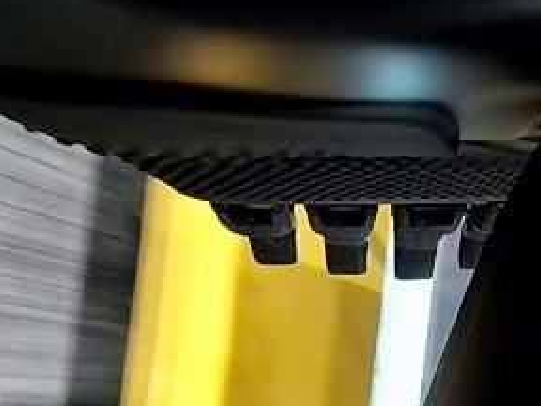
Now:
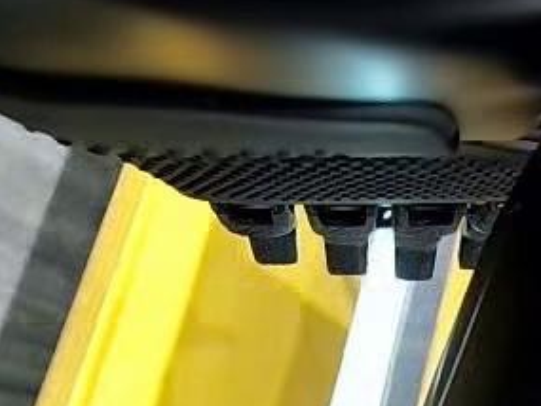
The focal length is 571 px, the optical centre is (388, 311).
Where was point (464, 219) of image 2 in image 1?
on the gripper
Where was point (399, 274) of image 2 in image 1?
on the gripper
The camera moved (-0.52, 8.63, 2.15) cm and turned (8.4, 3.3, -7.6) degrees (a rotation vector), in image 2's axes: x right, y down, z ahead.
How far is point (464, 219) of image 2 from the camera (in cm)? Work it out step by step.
In image 1: it moves with the camera, so can't triangulate
Estimated depth ≈ 16.0 cm
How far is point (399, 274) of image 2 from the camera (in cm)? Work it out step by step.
In image 1: it moves with the camera, so can't triangulate
Estimated depth ≈ 19.5 cm
